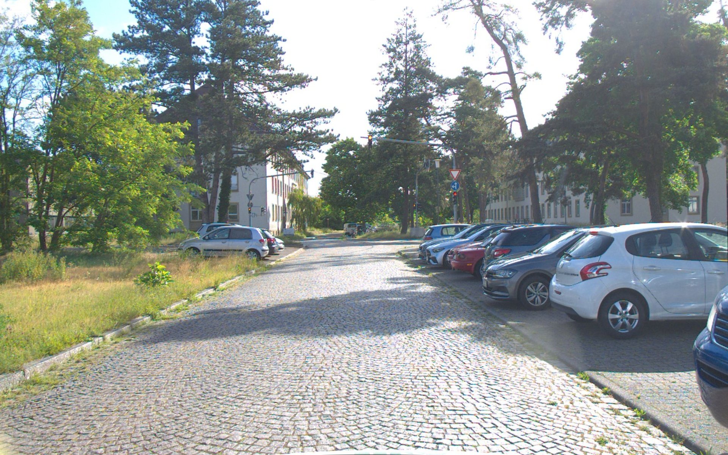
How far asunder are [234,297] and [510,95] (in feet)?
108

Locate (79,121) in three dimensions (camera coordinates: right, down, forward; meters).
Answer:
(-10.72, -3.60, 22.62)

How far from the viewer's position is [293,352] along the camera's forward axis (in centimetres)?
735

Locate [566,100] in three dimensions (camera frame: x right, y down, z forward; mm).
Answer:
(9151, -5464, 28533)

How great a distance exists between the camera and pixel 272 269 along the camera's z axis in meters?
23.4

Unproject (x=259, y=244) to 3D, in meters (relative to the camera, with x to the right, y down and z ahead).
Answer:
(-4.63, 0.84, 25.78)

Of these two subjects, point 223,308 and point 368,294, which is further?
point 368,294

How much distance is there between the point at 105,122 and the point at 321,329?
782 inches

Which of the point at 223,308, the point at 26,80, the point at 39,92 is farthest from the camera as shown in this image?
the point at 39,92

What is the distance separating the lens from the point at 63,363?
24.5ft

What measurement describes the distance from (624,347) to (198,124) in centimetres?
4277

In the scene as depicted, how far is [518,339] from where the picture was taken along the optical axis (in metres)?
8.73

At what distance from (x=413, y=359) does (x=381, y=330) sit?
1858 mm

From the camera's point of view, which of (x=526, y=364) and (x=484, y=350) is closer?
(x=526, y=364)

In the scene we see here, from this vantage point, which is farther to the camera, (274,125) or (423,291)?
(274,125)

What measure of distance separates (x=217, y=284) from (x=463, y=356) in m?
9.77

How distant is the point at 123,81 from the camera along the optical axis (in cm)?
2423

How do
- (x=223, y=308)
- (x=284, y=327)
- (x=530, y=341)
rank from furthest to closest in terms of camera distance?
(x=223, y=308) > (x=284, y=327) > (x=530, y=341)

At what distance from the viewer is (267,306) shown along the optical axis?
12.0m

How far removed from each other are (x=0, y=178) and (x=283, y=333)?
61.3ft

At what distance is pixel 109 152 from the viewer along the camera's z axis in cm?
2529

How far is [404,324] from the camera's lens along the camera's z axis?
9.53 meters

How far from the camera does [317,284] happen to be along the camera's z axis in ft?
52.2
